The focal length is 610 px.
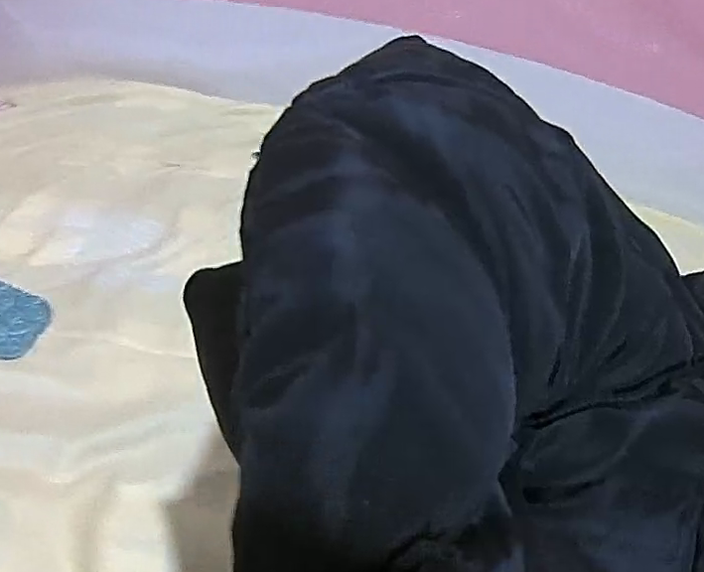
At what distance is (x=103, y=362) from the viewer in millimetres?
380

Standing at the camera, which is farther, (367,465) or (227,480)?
(227,480)

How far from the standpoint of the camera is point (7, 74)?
0.696 meters

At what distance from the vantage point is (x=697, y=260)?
71.9 centimetres

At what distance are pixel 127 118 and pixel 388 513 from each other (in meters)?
0.654

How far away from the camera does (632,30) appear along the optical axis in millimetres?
654

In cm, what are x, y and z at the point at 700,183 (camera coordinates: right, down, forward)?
(48.4, -15.2, 75.6)

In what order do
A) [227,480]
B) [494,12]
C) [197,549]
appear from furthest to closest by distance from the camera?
1. [494,12]
2. [227,480]
3. [197,549]

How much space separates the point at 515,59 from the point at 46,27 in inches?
23.19

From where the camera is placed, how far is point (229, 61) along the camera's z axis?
69.8 cm

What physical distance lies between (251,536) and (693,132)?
829 millimetres

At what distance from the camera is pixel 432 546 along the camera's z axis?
0.080 m

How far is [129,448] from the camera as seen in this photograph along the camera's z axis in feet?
1.082

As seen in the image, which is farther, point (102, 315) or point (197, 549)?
point (102, 315)

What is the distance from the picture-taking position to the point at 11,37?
0.669 meters

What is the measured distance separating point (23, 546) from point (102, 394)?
118mm

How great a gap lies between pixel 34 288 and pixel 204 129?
12.04 inches

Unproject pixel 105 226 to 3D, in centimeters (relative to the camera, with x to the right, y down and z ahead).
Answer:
(-21.1, -5.2, 49.6)

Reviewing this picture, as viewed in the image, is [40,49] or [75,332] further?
[40,49]

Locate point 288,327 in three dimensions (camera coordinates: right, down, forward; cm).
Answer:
(-1.0, 0.7, 9.9)

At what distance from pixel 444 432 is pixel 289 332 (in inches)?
1.15

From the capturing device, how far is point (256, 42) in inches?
26.99

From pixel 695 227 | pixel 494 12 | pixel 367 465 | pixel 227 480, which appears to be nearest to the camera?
pixel 367 465
